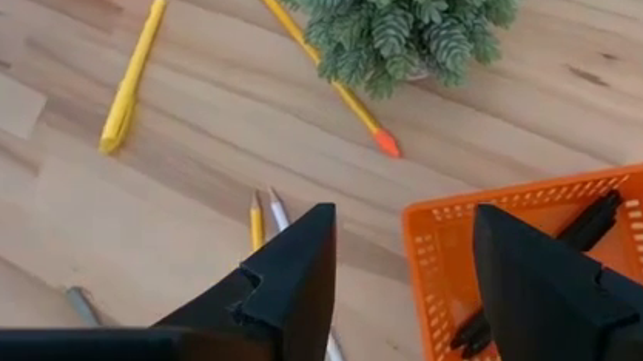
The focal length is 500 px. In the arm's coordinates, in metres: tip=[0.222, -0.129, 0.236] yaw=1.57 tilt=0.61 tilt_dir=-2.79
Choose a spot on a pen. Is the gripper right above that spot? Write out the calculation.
Pen: pixel (589, 224)
Spot straight below the gripper: (463, 237)
Offset right in the picture ≈ 0.080 m
Offset up in the picture ≈ 0.008 m
Picture right, in the arm's axes = (cos(yaw), sin(yaw)) = (cos(1.57), sin(1.57)) = (0.001, 1.000)
Picture up, in the arm's axes = (-sin(yaw), cos(yaw)) = (-1.000, 0.001)
Move = offset right · picture right + offset up · picture up = 0.080 · (0.001, 1.000) + 0.008 · (-1.000, 0.001) = (-0.008, 0.080) m
Target = tip + move = (0.222, -0.129) + (-0.008, 0.080) = (0.214, -0.049) m
Length of the move = √((-0.008)² + 0.080²) = 0.080 m
Lined up (within 0.02 m)? 0.080 ≥ 0.02, so no
